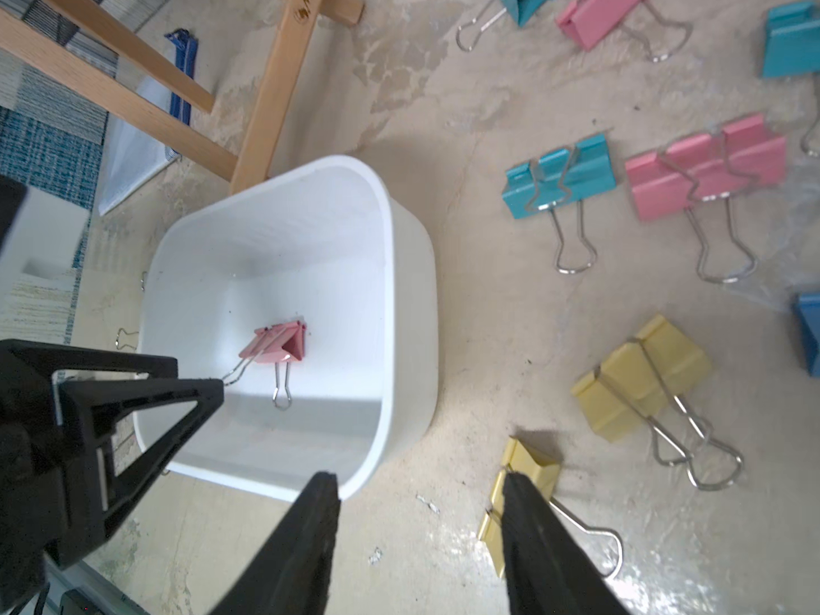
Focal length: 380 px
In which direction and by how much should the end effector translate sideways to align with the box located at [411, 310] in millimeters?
About 5 mm left, I think.

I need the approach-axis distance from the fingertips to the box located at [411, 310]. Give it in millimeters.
Around 101 mm to go.

